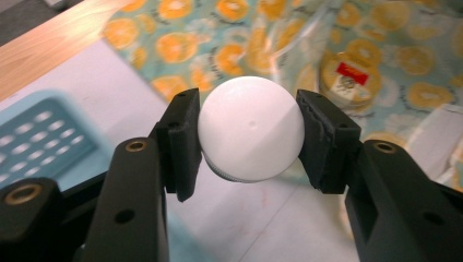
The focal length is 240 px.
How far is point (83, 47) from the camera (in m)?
0.319
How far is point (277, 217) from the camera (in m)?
0.232
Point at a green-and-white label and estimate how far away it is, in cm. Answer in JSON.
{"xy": [345, 87], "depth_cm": 26.8}
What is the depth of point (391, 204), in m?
0.048
